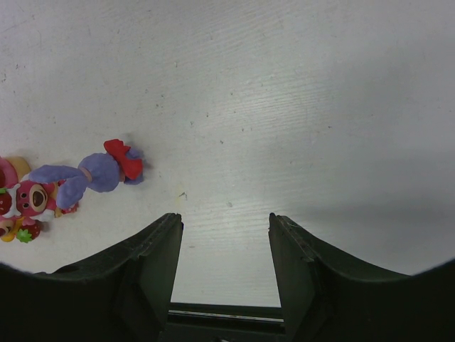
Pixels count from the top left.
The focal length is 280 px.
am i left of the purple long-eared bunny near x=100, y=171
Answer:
Nope.
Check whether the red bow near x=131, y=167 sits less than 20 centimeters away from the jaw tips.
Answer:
Yep.
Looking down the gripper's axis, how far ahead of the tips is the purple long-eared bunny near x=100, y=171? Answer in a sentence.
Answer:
Counting only the direction the gripper points, the purple long-eared bunny near x=100, y=171 is ahead of the jaw tips by 6.4 centimeters.
